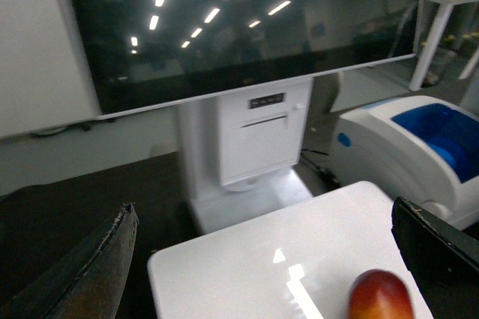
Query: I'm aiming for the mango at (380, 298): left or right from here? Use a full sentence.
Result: To grasp the mango at (380, 298), the jaws have to slide right.
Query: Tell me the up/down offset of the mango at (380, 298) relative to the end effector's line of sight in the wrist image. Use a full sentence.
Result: From the hand camera's perspective, the mango at (380, 298) is offset from the gripper centerline by 21.9 centimeters down.
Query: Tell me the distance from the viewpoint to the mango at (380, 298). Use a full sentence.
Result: Seen from the camera, the mango at (380, 298) lies at a depth of 30.3 centimeters.
